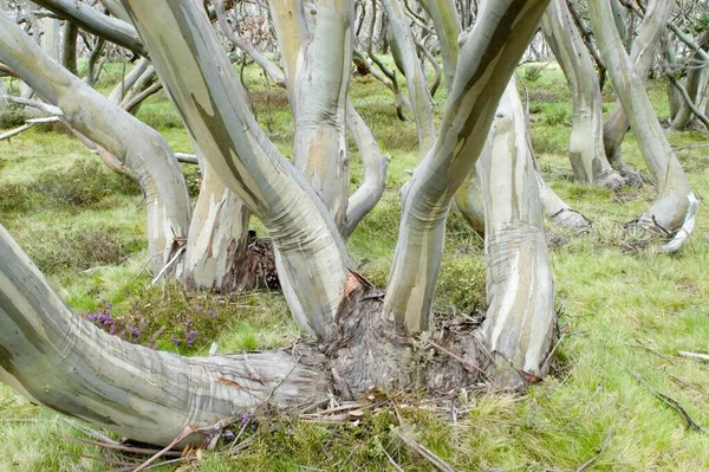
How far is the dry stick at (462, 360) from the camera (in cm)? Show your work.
Opposite edges: (430, 341), (488, 377)
True span ≈ 31.1 cm
Apparent span = sqrt((488 - 430)^2 + (377 - 341)^2) = 68 px
Focal length ≈ 610 px
Distance from the camera = focal length * true span / apparent span = 610 * 31.1 / 68 = 279.0 cm
